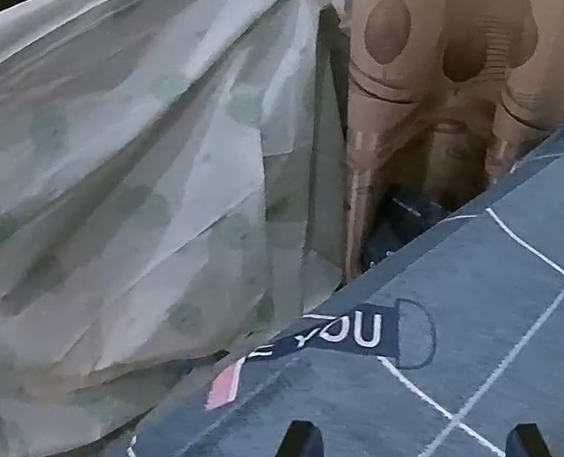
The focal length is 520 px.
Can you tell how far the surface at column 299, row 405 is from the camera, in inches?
It's 9.2 inches away.
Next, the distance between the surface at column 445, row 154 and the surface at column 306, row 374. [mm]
Looks like 535 millimeters.
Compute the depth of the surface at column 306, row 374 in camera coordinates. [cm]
24.3 centimeters, roughly.
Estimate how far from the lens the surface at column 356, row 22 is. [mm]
Roughly 530 millimeters from the viewpoint.
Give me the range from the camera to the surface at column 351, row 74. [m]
The surface at column 351, row 74 sits about 0.577 meters away.
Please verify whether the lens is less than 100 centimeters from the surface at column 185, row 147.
Yes
